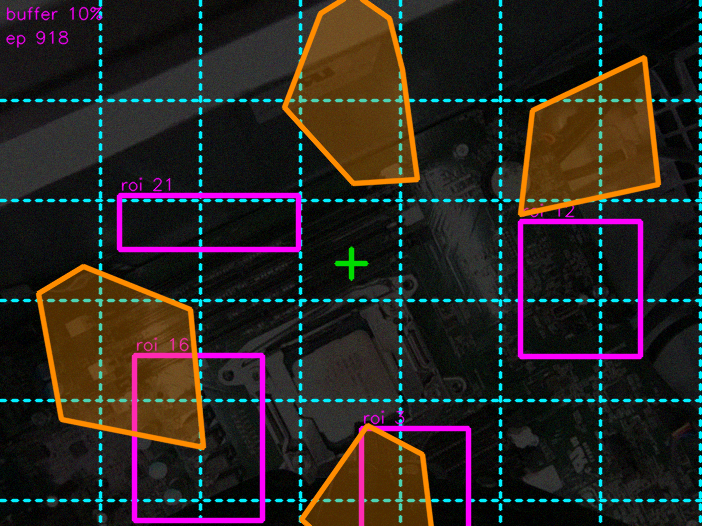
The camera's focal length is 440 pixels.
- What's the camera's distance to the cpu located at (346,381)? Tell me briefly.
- Approximately 20.2cm.
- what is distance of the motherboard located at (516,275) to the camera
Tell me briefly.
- I'd estimate 21.7cm.
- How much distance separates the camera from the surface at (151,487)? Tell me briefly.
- The surface at (151,487) sits about 20.1cm away.
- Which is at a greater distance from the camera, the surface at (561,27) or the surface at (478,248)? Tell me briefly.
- The surface at (478,248), it's more distant.
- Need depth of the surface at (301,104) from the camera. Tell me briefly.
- Approximately 10.4cm.
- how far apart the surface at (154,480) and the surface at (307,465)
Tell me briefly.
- It's about 7.2cm.
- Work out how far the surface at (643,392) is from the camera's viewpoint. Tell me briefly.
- About 22.6cm from the camera.
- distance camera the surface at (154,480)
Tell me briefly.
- Its depth is about 20.1cm.
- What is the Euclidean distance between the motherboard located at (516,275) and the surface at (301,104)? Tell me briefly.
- My estimate is 15.4cm.
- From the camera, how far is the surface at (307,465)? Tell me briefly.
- Depth: 20.2cm.
